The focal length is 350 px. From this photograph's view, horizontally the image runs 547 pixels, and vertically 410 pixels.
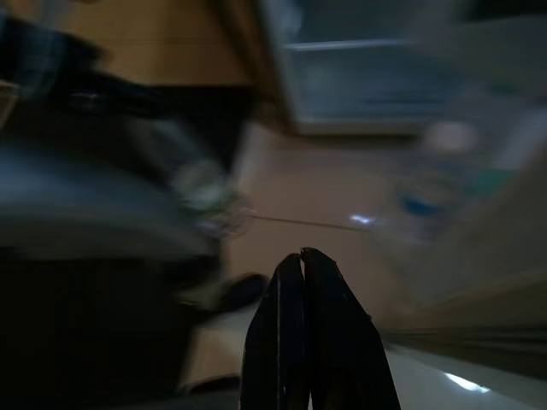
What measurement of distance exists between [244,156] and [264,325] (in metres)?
0.84

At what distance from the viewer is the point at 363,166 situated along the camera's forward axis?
0.86 m

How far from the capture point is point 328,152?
2.865ft

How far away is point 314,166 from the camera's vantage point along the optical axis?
87.3 centimetres

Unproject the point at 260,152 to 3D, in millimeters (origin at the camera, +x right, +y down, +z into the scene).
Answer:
(-32, -130, 900)

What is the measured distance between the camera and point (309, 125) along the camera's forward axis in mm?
837

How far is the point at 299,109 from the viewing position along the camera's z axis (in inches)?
32.30

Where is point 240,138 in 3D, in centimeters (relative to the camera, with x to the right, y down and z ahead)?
(-8.6, -16.9, 92.0)

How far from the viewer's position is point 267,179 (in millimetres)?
872

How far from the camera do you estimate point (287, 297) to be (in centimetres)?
8.0

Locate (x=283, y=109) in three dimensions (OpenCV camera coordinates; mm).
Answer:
(26, -222, 828)

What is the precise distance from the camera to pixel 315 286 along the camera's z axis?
0.271 ft

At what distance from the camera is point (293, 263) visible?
9.4 centimetres
